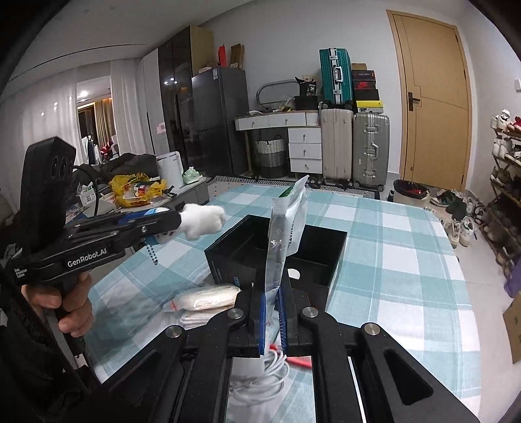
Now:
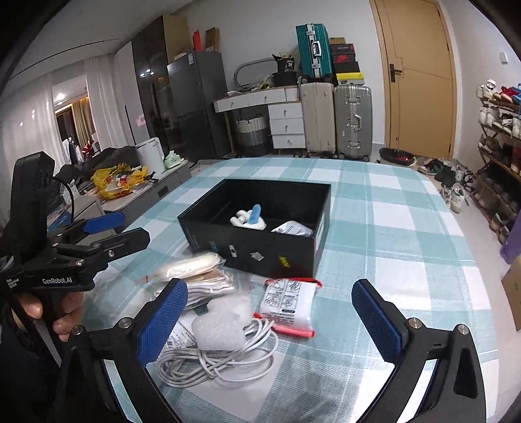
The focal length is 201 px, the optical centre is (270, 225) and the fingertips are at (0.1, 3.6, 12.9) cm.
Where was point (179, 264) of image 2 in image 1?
[206, 295]
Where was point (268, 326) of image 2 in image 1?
[283, 357]
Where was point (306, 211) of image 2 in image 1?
[323, 256]
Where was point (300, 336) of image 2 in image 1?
[307, 366]
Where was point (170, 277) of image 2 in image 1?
[197, 307]
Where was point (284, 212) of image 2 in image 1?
[302, 252]
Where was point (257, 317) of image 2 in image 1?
[273, 349]
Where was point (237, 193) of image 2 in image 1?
[260, 229]
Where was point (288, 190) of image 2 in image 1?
[307, 233]
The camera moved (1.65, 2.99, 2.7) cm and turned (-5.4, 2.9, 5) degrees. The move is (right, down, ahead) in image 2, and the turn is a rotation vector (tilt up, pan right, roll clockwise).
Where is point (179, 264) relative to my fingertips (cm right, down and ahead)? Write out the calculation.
In image 1: (206, 295)
Lens distortion: too large to triangulate
Depth by eye ≈ 20.4 cm
Right of the camera ≈ -10.1 cm
Down from the camera ≈ 4.3 cm
Offset = (right, down, depth) - fingertips = (-10.1, 4.3, 20.4) - (0.1, 3.6, 12.9) = (-10.2, 0.7, 7.5) cm
Between the fingers? no
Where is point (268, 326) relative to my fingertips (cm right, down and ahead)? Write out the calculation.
In image 1: (283, 357)
Lens distortion: too large to triangulate
Depth by eye ≈ 16.6 cm
Right of the camera ≈ -0.2 cm
Down from the camera ≈ 9.2 cm
Offset = (right, down, depth) - fingertips = (-0.2, 9.2, 16.6) - (0.1, 3.6, 12.9) = (-0.3, 5.6, 3.7) cm
Between the fingers? no
